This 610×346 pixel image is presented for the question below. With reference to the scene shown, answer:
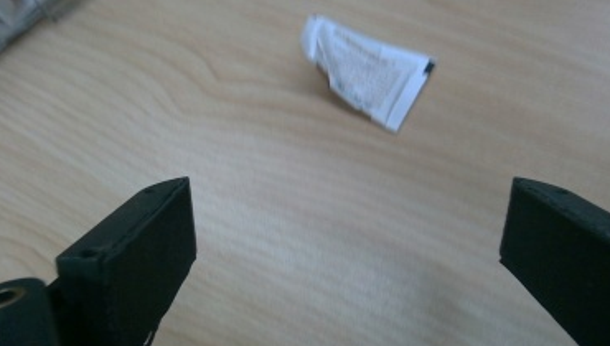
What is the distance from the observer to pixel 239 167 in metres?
0.160

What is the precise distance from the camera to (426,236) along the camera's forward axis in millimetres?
139

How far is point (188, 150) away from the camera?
166 mm

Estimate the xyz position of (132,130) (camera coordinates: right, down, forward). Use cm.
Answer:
(-8.3, -2.0, 17.4)

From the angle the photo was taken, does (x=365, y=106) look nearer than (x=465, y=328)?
No

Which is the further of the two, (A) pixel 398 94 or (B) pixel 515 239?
(A) pixel 398 94

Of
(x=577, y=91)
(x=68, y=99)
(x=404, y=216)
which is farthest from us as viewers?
(x=68, y=99)

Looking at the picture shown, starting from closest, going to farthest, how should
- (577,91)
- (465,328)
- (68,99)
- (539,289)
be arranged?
1. (539,289)
2. (465,328)
3. (577,91)
4. (68,99)

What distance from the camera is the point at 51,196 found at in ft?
0.527

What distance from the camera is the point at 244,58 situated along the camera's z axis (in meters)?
0.192

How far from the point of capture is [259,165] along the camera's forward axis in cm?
15.9

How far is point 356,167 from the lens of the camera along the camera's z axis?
0.155 metres

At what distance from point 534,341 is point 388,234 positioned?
6.0cm

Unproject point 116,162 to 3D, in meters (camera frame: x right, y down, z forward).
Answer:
(-0.086, -0.005, 0.167)

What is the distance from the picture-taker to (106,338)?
2.46 inches

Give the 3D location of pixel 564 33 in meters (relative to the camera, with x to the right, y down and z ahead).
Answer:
(0.138, -0.074, 0.184)

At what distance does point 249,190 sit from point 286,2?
12.4cm

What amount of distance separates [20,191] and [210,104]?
0.301 ft

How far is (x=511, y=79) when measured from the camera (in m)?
0.172

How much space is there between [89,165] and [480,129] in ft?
0.588

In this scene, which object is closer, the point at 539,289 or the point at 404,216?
the point at 539,289

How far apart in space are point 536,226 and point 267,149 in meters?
0.111

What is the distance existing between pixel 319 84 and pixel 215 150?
6.1 cm
